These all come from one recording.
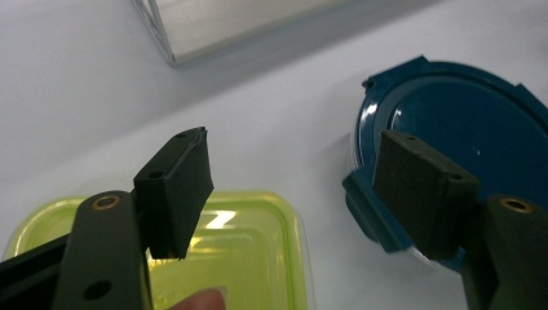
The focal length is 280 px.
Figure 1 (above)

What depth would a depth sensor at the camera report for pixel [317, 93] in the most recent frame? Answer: About 26.3 centimetres.
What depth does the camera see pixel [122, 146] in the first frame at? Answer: About 22.0 centimetres.
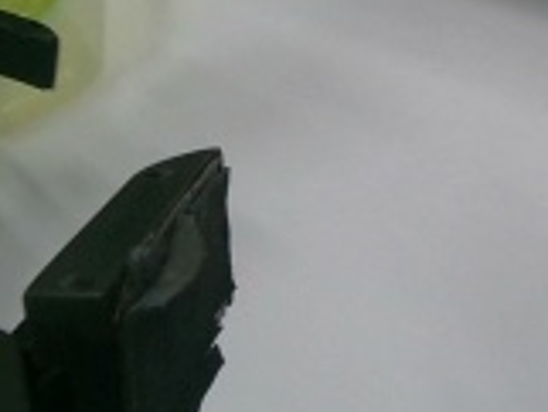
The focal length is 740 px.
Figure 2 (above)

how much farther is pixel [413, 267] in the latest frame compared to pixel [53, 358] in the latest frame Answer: About 16.3 centimetres.
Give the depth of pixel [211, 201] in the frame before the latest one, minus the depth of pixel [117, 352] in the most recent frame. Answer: 8.9 centimetres.
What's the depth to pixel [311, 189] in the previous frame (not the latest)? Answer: About 22.2 centimetres.
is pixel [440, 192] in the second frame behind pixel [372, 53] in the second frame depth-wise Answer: Nope.
